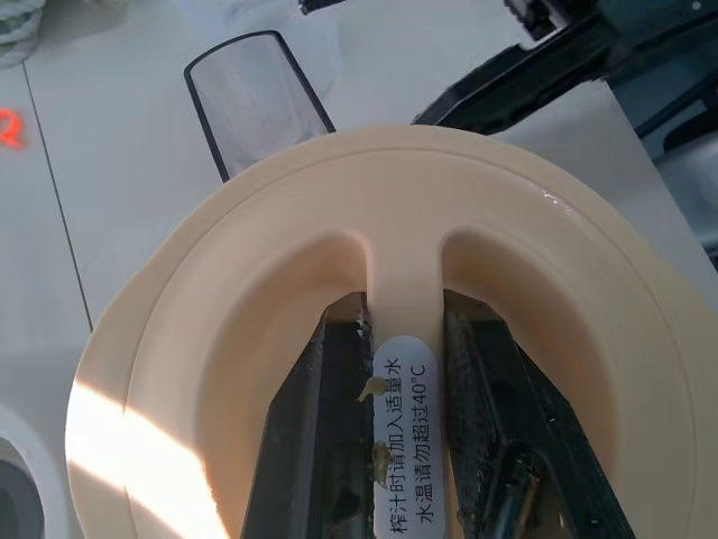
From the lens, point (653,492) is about 3.3in away.
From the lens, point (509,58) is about 6.0in away.
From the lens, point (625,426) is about 3.4in away.
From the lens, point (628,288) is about 3.8in away.
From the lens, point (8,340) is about 12.1in away.
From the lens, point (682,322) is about 3.7in away.
